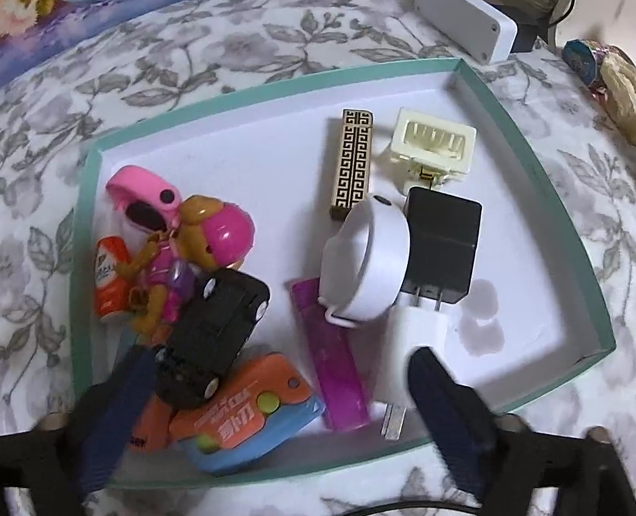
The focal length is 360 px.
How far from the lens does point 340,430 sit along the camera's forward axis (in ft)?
0.51

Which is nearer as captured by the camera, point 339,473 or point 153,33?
point 339,473

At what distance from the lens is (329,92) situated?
0.24 metres

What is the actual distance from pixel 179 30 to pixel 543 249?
397mm

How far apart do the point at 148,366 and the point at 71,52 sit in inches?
18.62

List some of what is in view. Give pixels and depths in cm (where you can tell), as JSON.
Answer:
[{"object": "black toy car", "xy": [214, 341], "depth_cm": 15.6}, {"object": "teal tray", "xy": [555, 201], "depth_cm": 18.2}, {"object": "orange toy phone", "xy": [248, 416], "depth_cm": 14.9}, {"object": "patterned bar", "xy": [353, 163], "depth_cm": 20.8}, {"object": "white band", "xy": [364, 265]}]

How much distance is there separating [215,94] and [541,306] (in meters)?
0.28

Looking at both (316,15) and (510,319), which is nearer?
(510,319)

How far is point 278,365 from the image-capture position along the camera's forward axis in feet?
0.52

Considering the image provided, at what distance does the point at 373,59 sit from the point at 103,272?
0.27m

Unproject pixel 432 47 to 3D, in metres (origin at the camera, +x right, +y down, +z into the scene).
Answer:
(0.113, -0.194, 0.280)

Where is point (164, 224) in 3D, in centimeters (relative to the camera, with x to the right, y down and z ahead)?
(-9.1, -2.0, 19.8)

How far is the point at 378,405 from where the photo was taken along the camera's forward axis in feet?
0.55

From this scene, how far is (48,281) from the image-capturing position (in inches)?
8.00

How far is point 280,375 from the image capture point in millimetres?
156

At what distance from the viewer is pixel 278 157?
0.23 meters

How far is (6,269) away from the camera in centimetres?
20.8

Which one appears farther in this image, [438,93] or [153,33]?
[153,33]
